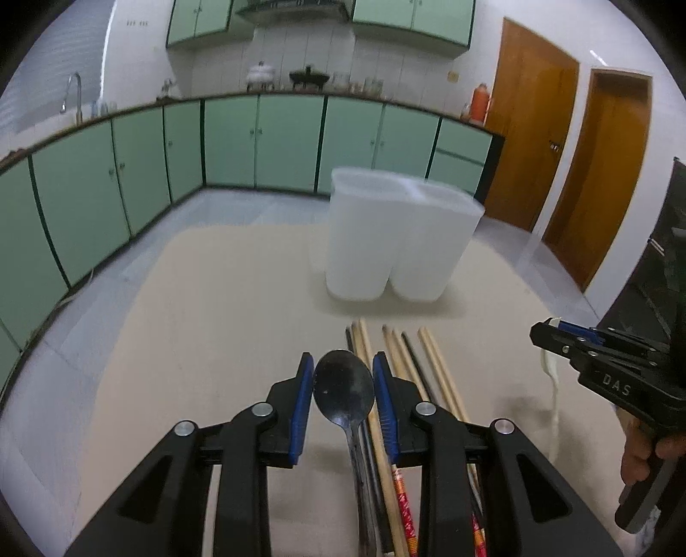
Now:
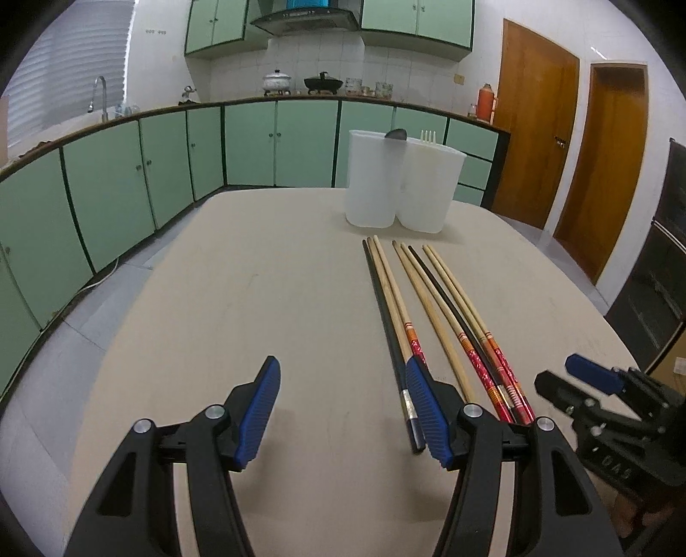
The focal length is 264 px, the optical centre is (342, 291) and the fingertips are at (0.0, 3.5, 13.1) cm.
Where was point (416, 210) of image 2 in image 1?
[412, 274]
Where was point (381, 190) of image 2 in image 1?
[372, 254]
